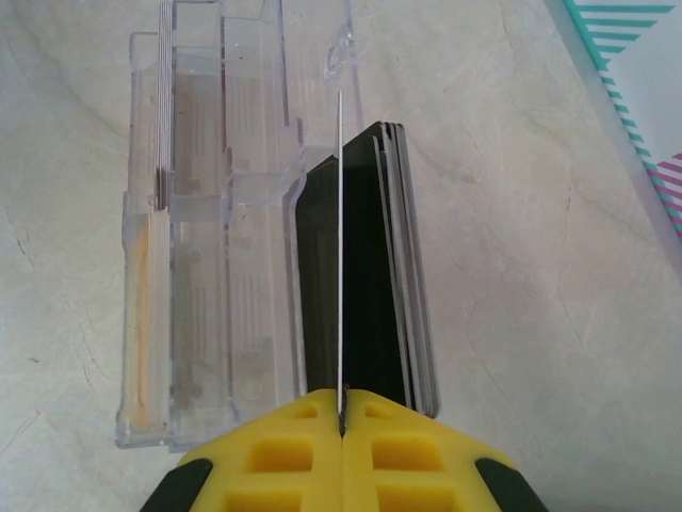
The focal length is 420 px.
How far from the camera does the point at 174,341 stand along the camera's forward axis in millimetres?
208

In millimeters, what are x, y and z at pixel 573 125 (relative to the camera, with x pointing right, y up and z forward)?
(166, 92, 290)

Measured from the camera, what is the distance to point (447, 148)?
0.27 m

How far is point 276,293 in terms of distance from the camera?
0.734ft

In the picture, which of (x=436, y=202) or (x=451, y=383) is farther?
(x=436, y=202)

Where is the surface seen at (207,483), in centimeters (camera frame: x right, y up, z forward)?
(-1.8, -3.2, 5.8)

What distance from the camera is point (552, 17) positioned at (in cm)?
31.1

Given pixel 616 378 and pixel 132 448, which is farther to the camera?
pixel 616 378

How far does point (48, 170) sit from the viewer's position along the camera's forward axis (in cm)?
21.8

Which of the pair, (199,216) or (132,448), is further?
(199,216)

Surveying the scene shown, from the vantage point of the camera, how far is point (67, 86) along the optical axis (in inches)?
9.07

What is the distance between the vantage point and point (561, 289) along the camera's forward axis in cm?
25.7

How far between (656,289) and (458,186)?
148 millimetres

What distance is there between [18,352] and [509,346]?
25.5 cm

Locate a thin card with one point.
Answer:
(339,245)

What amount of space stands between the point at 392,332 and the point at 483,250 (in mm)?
159

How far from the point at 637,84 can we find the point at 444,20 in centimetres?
14.6

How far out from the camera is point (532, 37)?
0.991ft
